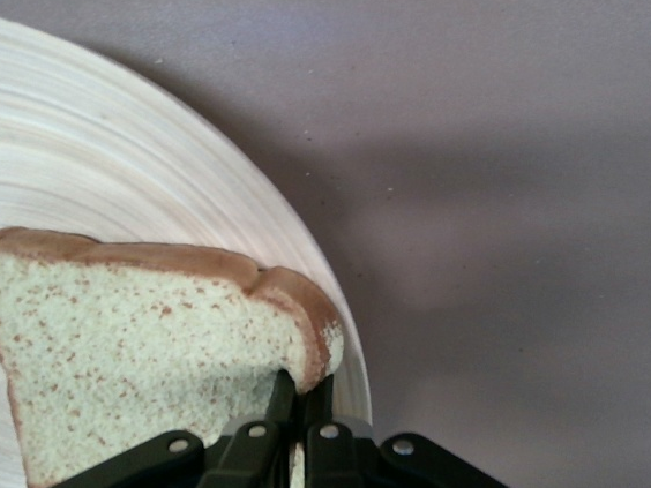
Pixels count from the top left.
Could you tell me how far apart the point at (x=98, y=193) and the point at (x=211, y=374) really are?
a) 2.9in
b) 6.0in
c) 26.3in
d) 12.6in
a

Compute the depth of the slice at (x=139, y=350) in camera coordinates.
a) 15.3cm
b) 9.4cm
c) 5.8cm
a

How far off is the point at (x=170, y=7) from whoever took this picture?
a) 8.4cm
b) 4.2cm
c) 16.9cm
c

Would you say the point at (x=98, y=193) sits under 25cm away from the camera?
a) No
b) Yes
b

